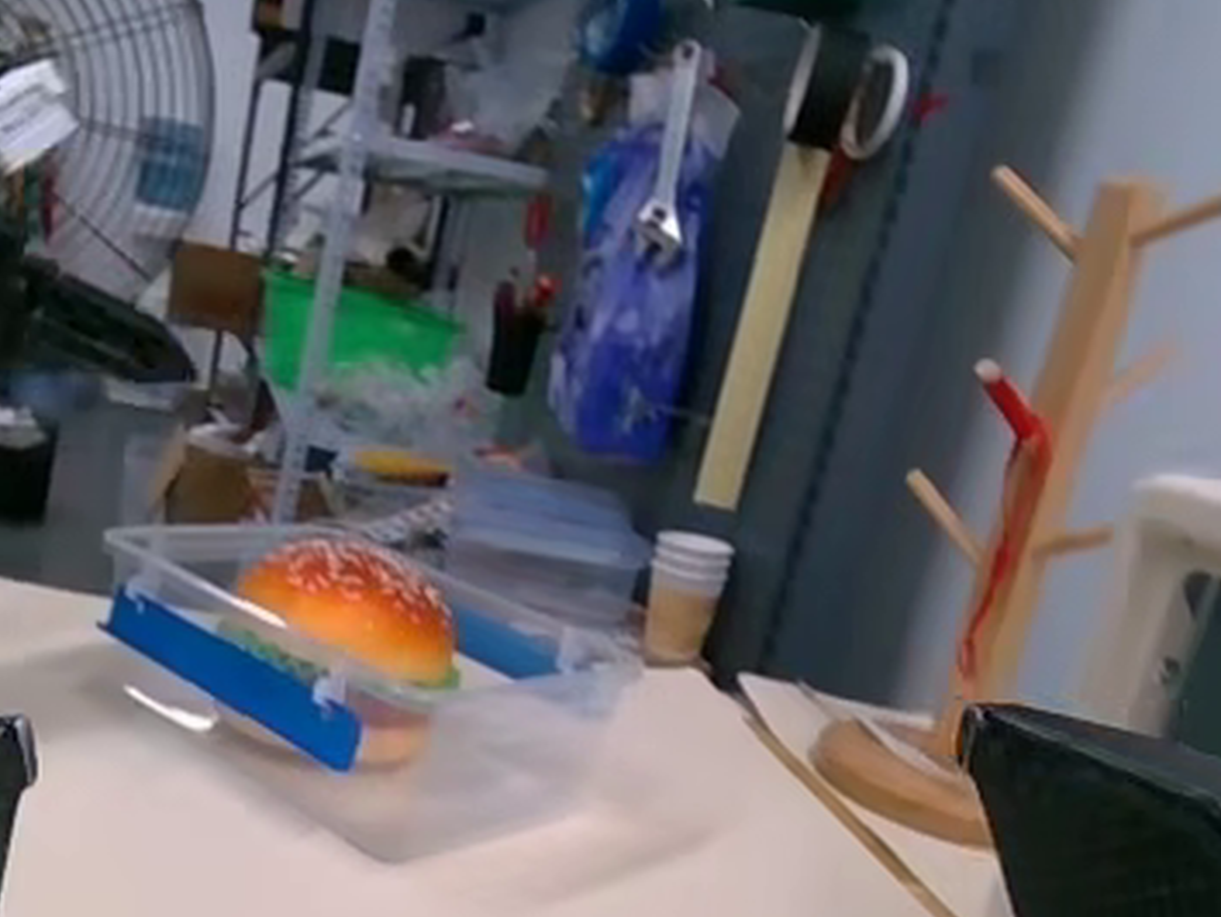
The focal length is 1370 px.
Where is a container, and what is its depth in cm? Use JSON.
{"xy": [515, 732], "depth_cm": 50.7}
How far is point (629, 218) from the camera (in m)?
1.170
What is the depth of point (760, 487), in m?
1.126
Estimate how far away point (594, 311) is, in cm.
119.6
